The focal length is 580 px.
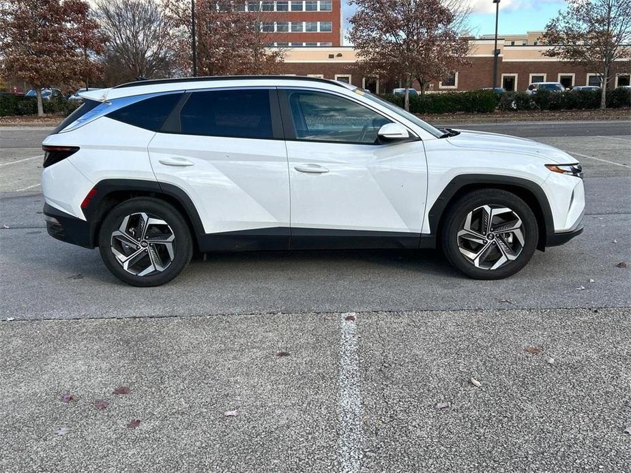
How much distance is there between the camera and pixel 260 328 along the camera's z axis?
4.23 metres

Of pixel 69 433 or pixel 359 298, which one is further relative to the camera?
pixel 359 298

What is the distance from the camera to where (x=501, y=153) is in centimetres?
493

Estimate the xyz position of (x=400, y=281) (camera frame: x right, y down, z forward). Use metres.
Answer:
(0.75, 0.40, 5.15)

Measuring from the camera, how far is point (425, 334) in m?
4.04

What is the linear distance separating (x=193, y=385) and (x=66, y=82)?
34.9m

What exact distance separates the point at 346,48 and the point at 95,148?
55366mm

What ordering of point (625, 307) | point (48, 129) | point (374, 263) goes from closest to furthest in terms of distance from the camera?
point (625, 307) < point (374, 263) < point (48, 129)

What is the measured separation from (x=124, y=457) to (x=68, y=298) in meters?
2.51

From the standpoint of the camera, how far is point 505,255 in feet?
16.5

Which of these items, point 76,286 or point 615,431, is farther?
point 76,286

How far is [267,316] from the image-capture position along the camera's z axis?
175 inches

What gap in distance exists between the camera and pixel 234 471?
266 cm

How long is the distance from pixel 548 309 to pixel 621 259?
171 centimetres

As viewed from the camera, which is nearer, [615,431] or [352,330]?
[615,431]

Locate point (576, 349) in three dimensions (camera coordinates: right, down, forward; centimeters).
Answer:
(169, 74, 377)

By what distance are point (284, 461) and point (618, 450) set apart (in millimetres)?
1567

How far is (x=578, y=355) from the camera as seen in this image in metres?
3.70

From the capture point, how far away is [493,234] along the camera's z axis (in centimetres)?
500

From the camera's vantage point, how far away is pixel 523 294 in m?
4.77

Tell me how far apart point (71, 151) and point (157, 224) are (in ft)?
3.14

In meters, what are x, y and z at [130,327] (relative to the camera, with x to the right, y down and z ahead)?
(-1.36, 0.67, 4.29)

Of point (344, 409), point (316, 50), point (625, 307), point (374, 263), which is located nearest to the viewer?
point (344, 409)
